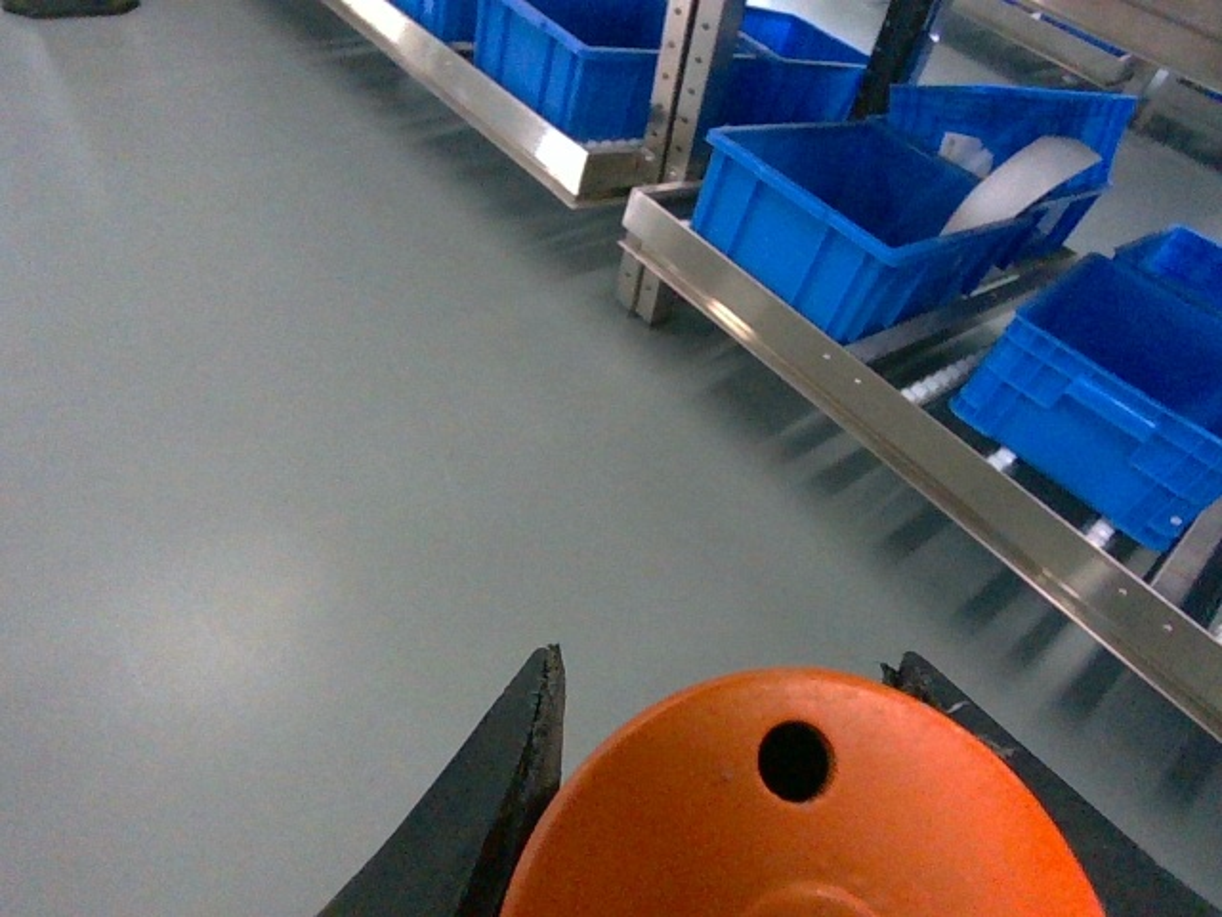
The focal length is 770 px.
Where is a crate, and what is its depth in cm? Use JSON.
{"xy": [829, 211], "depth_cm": 103.1}
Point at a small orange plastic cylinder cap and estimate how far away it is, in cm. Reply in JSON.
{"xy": [787, 791], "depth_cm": 6.5}
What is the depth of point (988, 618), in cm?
129.9
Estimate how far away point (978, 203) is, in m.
1.302
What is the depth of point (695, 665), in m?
1.141
